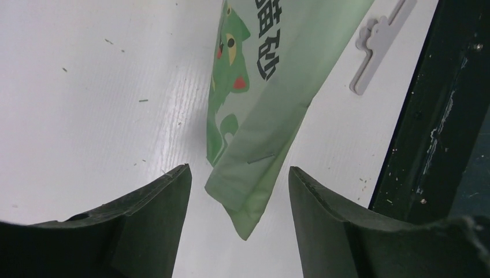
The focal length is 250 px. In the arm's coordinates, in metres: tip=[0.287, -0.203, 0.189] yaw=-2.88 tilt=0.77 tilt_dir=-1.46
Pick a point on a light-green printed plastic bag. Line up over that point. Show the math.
Light-green printed plastic bag: pixel (251, 124)
Spot straight below the gripper: (240, 169)
Offset right in the image: about 0.001 m
Offset up in the image: about 0.029 m
Image right, in the arm's axes = (cos(yaw), sin(yaw)) = (cos(-2.88), sin(-2.88)) = (-0.966, -0.259)
Image up, in the arm's axes = (-sin(yaw), cos(yaw)) = (0.259, -0.966)
Move = offset right * image right + offset up * image up = 0.001 * (-0.966, -0.259) + 0.029 * (0.259, -0.966) = (0.007, -0.028) m
Target = tip + move = (0.287, -0.203) + (0.007, -0.028) = (0.294, -0.231) m
Length of the move = sqrt(0.007^2 + (-0.028)^2) = 0.029 m
Lined up before the move (within 0.02 m)? 0.029 >= 0.02, so no
